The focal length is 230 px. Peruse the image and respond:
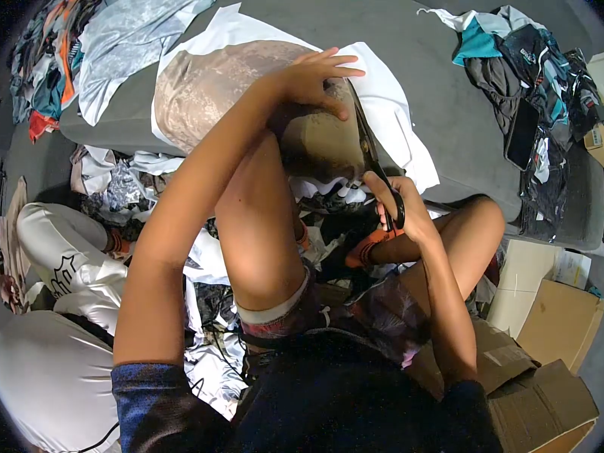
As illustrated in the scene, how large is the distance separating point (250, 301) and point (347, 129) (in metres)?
0.29

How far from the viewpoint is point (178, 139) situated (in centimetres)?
35.4

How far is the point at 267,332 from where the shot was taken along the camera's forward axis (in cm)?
34.0

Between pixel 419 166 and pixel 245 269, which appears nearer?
pixel 245 269

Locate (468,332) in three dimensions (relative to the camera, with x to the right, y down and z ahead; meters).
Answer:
(0.244, 0.157, 0.251)

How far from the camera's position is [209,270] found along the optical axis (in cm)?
62.4

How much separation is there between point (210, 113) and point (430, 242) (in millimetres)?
380

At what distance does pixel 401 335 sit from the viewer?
380 millimetres

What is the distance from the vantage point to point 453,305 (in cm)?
26.4

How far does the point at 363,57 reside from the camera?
1.044 feet

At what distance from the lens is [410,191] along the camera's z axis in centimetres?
28.7

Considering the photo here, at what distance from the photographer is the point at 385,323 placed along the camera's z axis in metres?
0.40

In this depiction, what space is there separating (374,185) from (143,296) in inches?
11.15

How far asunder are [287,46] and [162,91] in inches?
9.16

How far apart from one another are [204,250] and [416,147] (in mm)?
566

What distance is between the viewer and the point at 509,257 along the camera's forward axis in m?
0.80

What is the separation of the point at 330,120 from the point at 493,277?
0.95 metres

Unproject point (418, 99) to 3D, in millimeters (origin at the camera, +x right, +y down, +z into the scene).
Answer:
(202, -227, 327)

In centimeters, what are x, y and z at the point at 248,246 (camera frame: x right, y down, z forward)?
(-7.1, 2.6, 29.9)
